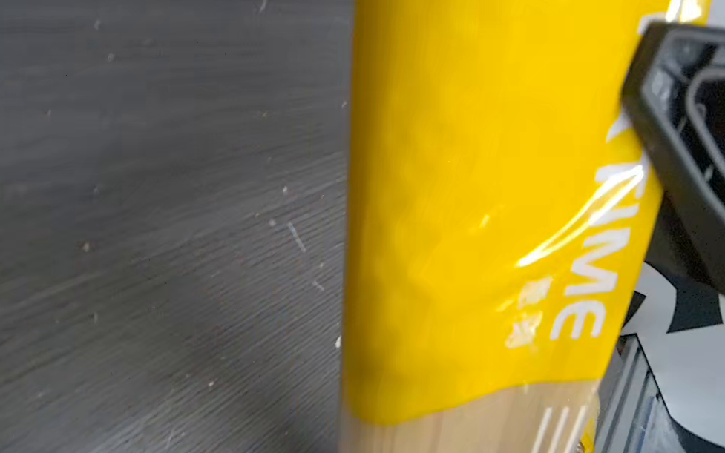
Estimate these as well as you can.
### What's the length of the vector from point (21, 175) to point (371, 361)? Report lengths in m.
That's roughly 0.152 m.

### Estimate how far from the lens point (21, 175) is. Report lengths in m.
It's 0.183 m away.

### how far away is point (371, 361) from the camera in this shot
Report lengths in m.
I'd say 0.108 m.

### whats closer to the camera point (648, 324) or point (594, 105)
Going with point (594, 105).

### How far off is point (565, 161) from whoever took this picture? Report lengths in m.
Roughly 0.101 m from the viewpoint.

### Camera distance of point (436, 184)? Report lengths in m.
About 0.093 m.

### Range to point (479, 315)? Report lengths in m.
About 0.107 m.

